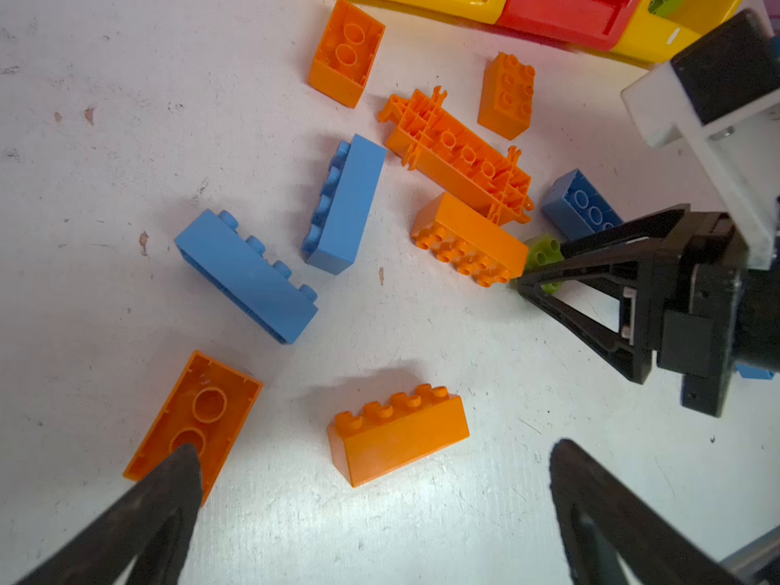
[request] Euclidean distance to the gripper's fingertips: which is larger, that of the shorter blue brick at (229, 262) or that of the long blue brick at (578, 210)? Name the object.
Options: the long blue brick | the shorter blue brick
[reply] the long blue brick
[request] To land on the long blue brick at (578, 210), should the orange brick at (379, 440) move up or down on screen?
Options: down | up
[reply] up
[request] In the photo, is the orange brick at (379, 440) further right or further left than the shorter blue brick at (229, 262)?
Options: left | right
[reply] right
